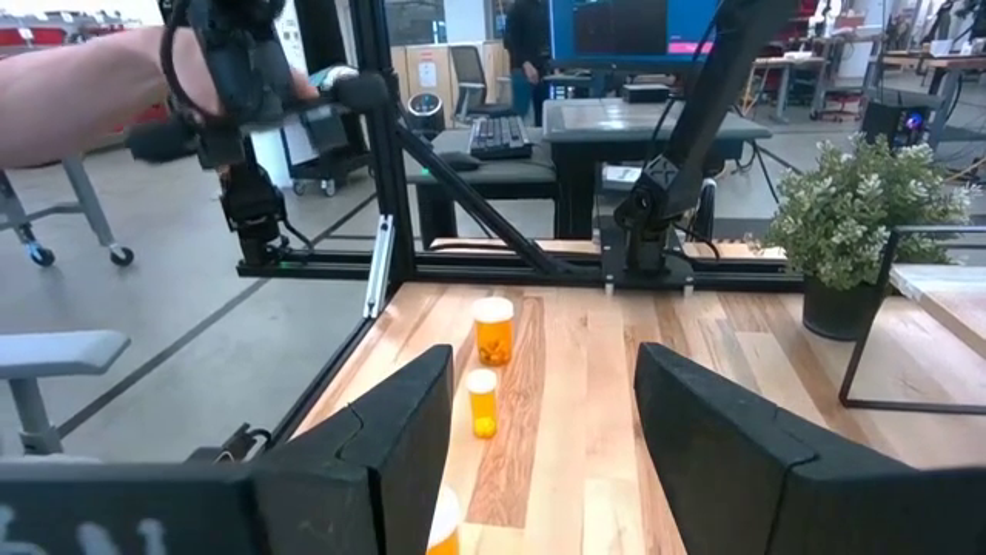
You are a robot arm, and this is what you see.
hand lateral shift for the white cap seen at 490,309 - Left: 19 millimetres.
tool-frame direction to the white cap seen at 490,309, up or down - Down.
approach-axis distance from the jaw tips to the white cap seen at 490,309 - 405 millimetres.
